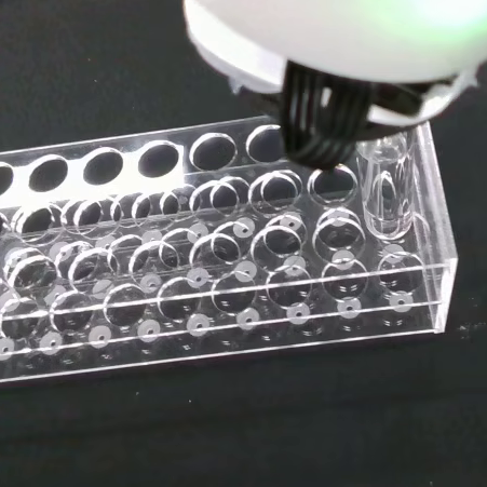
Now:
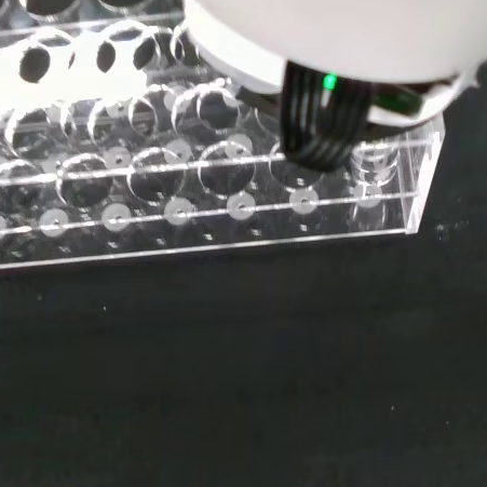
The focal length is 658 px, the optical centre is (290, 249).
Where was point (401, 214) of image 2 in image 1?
[429, 317]
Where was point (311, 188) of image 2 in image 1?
[356, 299]
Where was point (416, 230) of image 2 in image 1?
[442, 330]
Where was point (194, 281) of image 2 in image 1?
[262, 376]
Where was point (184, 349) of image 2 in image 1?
[255, 433]
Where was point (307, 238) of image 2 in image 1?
[352, 338]
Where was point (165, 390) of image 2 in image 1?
[241, 468]
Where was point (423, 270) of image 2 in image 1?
[450, 364]
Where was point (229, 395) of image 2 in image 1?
[293, 472]
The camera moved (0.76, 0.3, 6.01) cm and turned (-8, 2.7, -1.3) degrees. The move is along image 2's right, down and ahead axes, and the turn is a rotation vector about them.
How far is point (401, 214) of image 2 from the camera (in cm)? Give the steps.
Same point in image 1: (429, 317)
Lens distortion: small
With the camera's turn undone = (429, 317) rotated by (8, -2.7, 1.3) degrees = (396, 227)
Disparity in y = 227 − 214 = 13 px
Pixels from centre = 227 − 249 = -22 px
Depth = (focal length × move down − pixels from centre × move ahead) / disparity = (658 × 0.3 − (-22) × 6.01) / 13 = (197.4 − (-132.22)) / 13 = 329.62 / 13 = 25.4 cm
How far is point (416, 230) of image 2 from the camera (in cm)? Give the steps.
Same point in image 1: (442, 330)
Lens distortion: small
With the camera's turn undone = (442, 330) rotated by (8, -2.7, 1.3) degrees = (408, 240)
Disparity in y = 240 − 230 = 10 px
Pixels from centre = 240 − 249 = -9 px
Depth = (focal length × move down − pixels from centre × move ahead) / disparity = (658 × 0.3 − (-9) × 6.01) / 10 = (197.4 − (-54.09)) / 10 = 251.49 / 10 = 25.1 cm
